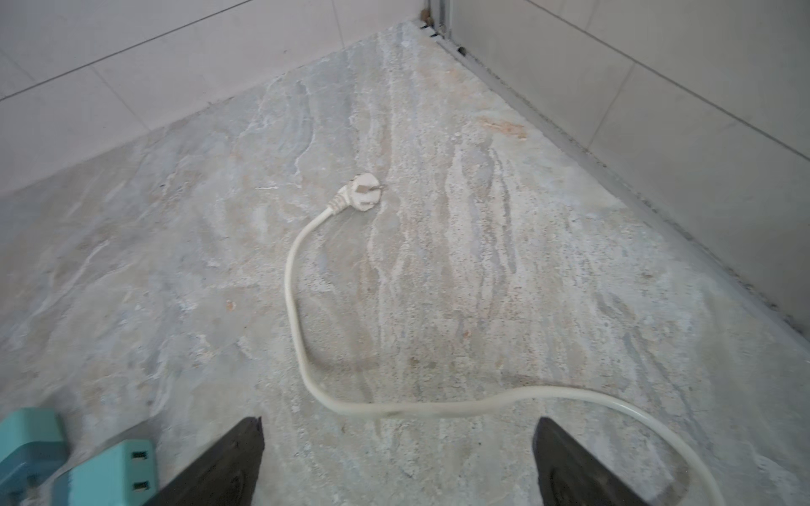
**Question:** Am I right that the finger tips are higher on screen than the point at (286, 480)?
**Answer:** yes

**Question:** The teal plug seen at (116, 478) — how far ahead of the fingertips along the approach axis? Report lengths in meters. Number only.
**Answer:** 0.046

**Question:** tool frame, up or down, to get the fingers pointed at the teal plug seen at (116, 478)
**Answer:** down

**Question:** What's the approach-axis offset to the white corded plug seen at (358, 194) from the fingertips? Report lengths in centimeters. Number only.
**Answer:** 20.1

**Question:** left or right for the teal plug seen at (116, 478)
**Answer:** left

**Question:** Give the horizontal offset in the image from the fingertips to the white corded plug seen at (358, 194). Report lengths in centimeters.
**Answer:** left 2.6

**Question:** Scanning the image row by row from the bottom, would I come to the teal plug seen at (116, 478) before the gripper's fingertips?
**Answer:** yes

